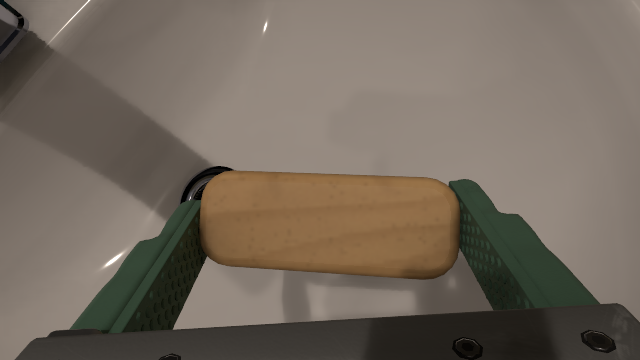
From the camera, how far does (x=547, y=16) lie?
0.21 m

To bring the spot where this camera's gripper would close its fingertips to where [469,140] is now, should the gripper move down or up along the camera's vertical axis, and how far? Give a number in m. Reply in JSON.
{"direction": "up", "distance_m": 0.038}

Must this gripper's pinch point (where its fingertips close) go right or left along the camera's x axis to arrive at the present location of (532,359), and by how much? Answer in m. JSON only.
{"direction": "right", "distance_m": 0.030}

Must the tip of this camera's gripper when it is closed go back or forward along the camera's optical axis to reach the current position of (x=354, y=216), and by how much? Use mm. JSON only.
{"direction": "back", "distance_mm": 21}

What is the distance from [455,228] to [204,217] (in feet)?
0.29

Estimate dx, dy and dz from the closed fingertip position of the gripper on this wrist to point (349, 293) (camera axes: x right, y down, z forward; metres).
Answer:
(0.018, 0.065, 0.115)

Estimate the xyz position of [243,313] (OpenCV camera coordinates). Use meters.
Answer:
(-0.055, 0.097, 0.293)

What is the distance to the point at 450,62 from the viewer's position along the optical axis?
10.31 inches

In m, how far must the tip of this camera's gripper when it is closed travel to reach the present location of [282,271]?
0.15

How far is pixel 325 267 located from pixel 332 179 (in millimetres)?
31

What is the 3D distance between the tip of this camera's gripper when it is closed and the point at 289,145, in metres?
0.16

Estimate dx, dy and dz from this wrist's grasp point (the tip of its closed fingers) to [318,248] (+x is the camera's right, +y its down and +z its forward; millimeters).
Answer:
(-3, 11, -20)

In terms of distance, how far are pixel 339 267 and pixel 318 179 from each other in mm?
32

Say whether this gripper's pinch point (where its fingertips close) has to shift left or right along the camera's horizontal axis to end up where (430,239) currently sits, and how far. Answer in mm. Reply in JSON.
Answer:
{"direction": "right", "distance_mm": 35}

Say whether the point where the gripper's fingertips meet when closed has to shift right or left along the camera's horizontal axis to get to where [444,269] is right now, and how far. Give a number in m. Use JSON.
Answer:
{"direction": "right", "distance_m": 0.040}

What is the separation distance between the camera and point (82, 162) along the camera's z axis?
29.4 cm

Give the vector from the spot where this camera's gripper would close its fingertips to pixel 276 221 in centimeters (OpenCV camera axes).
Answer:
(-1.9, 0.2, -1.8)

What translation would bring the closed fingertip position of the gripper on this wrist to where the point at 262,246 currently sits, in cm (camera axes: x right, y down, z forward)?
(-2.4, 1.1, -1.7)

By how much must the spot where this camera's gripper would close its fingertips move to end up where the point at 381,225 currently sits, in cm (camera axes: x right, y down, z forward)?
(1.9, 0.3, -2.3)

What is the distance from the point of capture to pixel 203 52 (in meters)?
0.31
